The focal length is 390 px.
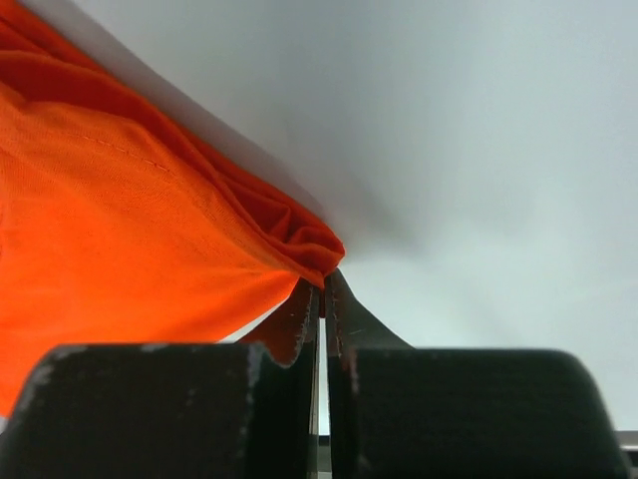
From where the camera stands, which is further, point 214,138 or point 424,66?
point 214,138

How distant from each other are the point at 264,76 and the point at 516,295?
0.139 meters

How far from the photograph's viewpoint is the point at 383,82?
110 mm

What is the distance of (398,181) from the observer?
5.24 inches

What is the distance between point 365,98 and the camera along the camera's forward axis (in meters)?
0.114

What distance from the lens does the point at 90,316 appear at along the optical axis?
0.187 m

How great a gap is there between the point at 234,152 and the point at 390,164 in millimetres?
55

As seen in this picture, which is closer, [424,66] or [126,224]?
[424,66]

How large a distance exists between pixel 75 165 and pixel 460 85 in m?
0.128

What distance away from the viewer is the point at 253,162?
13.7 cm

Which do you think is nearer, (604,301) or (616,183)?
(616,183)

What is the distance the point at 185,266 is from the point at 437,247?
10.3 centimetres

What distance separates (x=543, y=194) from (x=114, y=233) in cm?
15.9

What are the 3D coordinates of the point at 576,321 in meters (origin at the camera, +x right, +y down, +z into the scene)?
(0.120, 0.034, 0.176)

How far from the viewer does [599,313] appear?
0.169m

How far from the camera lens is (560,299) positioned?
16.6cm

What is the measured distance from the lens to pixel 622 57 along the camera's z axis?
9.6 centimetres

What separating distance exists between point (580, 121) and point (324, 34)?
78 mm

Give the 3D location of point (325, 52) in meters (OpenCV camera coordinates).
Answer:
(0.001, -0.056, 0.108)

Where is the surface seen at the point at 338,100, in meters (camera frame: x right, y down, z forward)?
(0.006, -0.046, 0.116)

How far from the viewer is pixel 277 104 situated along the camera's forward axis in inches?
4.74
